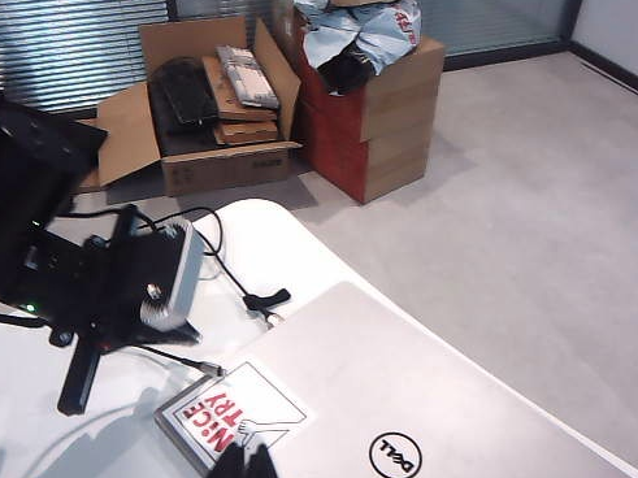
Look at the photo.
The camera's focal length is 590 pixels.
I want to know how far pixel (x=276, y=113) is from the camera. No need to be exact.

2.0 metres

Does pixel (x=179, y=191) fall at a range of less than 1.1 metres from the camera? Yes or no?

no

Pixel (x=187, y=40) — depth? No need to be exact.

2.2 metres

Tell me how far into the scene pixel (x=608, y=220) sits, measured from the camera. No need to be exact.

1.9 metres

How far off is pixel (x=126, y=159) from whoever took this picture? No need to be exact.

1.8 metres

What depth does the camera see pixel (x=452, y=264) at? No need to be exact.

1.7 metres

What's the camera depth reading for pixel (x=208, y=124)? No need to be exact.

1.9 metres

